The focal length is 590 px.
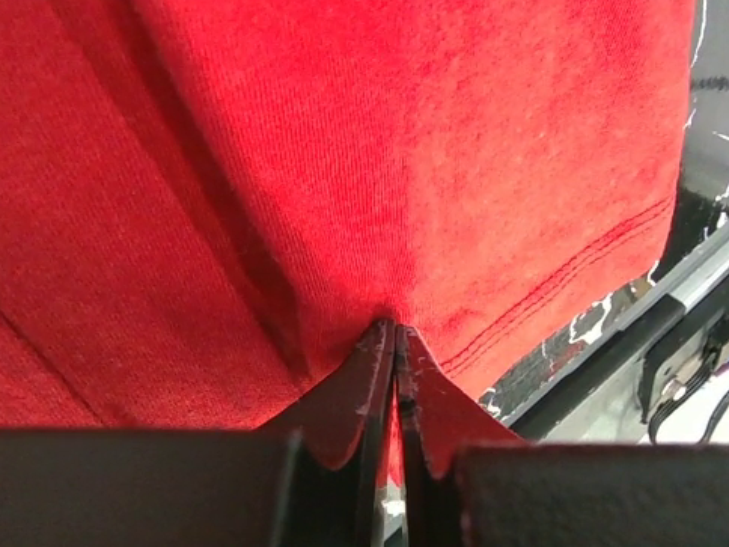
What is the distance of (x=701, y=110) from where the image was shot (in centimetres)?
18.9

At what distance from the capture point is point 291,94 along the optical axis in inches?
3.75

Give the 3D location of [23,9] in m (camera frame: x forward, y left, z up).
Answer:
(0.073, 0.042, 0.032)

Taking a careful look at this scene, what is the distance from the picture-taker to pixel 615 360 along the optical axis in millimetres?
280

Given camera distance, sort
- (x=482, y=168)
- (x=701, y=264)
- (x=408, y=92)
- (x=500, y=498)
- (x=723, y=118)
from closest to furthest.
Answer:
1. (x=500, y=498)
2. (x=408, y=92)
3. (x=482, y=168)
4. (x=723, y=118)
5. (x=701, y=264)

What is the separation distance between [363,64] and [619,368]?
0.763ft

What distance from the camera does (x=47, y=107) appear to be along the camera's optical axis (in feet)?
0.26

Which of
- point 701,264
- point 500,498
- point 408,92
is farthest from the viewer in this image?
point 701,264

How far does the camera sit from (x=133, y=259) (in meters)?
0.10

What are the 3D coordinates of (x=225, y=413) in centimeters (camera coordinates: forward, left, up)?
(12.7, 2.9, -3.0)

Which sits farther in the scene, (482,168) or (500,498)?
(482,168)

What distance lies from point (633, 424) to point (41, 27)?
0.34m

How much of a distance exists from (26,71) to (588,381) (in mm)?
263

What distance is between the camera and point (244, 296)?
114 millimetres

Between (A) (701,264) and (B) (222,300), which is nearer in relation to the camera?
(B) (222,300)

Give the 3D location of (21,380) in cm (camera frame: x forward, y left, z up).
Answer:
(9.8, 5.6, -1.7)

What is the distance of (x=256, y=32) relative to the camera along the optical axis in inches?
3.42

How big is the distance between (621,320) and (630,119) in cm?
15.8

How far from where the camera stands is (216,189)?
9.9cm

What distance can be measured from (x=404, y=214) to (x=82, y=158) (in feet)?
0.20

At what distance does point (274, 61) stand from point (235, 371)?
6.2 centimetres

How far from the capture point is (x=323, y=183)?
0.11m

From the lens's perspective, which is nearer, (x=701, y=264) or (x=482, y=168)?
(x=482, y=168)
